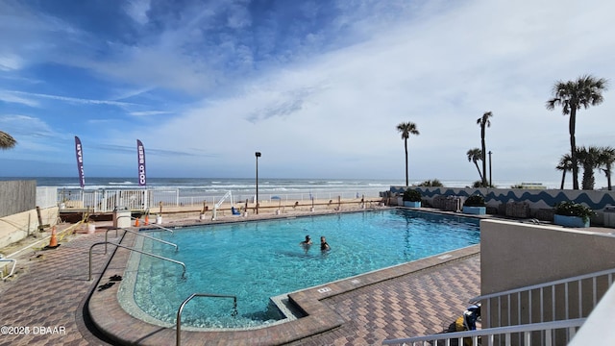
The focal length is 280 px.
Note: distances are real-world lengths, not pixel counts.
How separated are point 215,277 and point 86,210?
1016cm

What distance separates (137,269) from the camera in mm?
7949

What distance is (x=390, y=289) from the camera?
6246 mm

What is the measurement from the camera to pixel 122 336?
14.1 feet

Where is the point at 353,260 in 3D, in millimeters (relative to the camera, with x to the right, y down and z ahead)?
(1612, 3105, 9727)

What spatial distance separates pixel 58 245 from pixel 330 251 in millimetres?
9435

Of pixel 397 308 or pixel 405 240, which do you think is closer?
pixel 397 308

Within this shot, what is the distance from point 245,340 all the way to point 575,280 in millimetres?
4144

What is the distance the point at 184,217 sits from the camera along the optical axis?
1594cm

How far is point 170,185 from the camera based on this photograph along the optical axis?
54.1 metres

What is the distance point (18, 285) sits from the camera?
6.02 metres

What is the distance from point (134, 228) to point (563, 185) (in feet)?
114

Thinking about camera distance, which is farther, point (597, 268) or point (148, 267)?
point (148, 267)

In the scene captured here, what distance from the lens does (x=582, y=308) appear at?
2.77 metres

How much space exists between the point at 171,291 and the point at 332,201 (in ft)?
56.6

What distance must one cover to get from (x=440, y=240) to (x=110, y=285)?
485 inches

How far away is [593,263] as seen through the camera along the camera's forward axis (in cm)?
280

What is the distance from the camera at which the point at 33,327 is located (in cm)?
448

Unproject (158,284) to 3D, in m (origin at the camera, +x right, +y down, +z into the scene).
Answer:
(-3.97, 2.97, 7.32)

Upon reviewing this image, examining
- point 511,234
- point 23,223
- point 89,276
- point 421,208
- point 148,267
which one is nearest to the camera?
point 511,234

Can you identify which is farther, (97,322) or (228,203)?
(228,203)

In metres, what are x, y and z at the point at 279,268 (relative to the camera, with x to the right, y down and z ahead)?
(-0.92, 3.11, 8.97)

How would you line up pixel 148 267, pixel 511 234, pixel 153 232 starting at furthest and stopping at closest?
pixel 153 232 > pixel 148 267 > pixel 511 234
